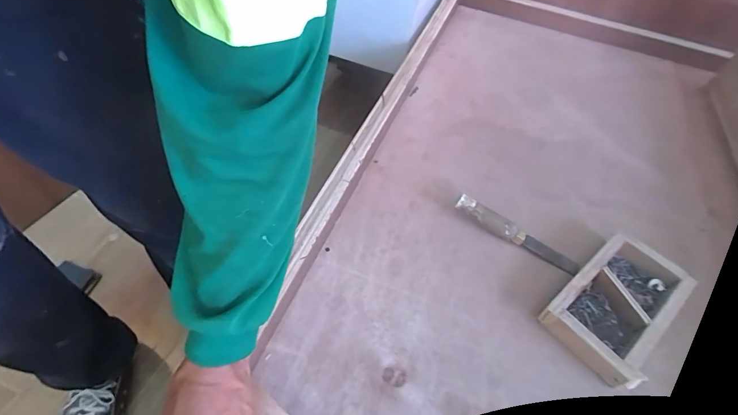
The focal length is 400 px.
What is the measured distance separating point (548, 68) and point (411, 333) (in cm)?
70.6

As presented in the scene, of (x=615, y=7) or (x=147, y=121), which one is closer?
(x=147, y=121)

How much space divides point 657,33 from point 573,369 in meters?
0.925

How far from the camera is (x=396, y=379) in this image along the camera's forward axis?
47.7 centimetres

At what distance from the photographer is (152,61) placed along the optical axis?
255 mm

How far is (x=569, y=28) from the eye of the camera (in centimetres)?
106.3

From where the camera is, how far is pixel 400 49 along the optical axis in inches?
35.91

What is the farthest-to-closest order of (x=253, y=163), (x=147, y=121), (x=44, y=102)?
1. (x=147, y=121)
2. (x=44, y=102)
3. (x=253, y=163)

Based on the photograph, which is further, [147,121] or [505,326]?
[505,326]

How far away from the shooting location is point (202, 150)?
0.877 feet

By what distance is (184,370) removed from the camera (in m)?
0.350

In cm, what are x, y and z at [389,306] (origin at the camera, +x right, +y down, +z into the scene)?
(2.7, 13.4, 53.6)

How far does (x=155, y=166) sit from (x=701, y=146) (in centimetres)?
83.0

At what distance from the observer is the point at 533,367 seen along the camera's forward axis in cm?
49.5

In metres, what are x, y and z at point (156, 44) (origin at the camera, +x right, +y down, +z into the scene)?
(-0.136, -0.105, 0.253)

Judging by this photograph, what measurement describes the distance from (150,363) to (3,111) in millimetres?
593

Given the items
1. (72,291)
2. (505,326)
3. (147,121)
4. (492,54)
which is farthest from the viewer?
(492,54)

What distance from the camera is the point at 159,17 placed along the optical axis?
0.249 metres

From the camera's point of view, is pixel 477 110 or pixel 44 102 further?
pixel 477 110

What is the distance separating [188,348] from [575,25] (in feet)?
3.752

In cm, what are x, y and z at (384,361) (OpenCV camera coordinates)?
(1.9, 19.0, 48.8)

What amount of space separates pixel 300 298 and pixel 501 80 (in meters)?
0.647

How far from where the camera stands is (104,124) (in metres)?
0.380
